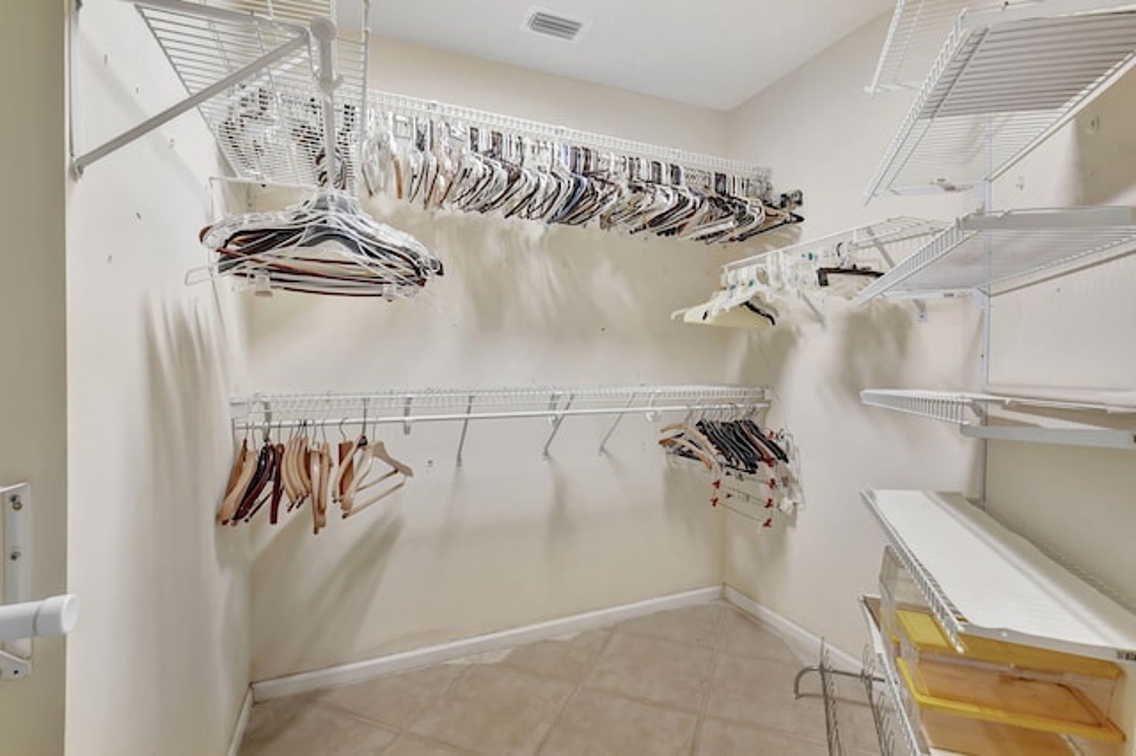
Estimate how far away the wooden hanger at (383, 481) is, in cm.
178.6
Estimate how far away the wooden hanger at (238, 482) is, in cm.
154.7
